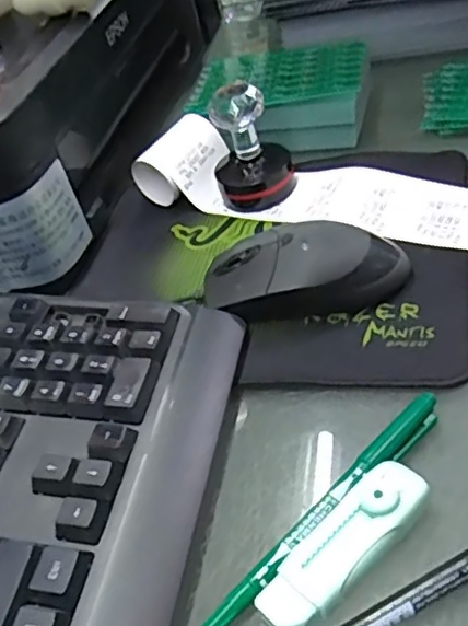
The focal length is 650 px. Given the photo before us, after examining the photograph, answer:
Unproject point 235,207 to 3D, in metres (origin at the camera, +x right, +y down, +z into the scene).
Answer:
(0.001, -0.073, 0.458)

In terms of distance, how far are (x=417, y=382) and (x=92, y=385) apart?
0.158 m

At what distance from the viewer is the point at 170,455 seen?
0.967ft

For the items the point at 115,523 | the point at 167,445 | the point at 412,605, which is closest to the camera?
the point at 412,605

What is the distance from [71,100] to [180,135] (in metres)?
0.082

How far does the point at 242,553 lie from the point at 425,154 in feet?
1.032

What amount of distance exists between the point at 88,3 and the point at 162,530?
361mm

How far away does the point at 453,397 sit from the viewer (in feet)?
1.002

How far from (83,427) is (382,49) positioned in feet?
1.491

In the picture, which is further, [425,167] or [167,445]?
[425,167]

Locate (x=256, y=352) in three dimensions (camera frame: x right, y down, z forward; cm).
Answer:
(1.2, 2.2, 35.2)

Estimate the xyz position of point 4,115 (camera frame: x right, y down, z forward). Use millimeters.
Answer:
(-130, -111, 373)

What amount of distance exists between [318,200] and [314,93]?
3.94 inches

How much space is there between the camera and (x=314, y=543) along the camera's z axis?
24.8 centimetres

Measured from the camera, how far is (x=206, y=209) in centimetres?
47.5

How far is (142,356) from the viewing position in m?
0.327

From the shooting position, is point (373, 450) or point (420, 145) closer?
point (373, 450)

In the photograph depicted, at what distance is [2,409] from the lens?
31.1 cm

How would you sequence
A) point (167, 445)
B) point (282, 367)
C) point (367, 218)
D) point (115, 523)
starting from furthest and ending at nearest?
point (367, 218) → point (282, 367) → point (167, 445) → point (115, 523)

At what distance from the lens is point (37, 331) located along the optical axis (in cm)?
34.7

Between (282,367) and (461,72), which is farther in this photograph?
(461,72)

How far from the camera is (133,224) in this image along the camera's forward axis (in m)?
0.482

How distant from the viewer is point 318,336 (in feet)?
1.163
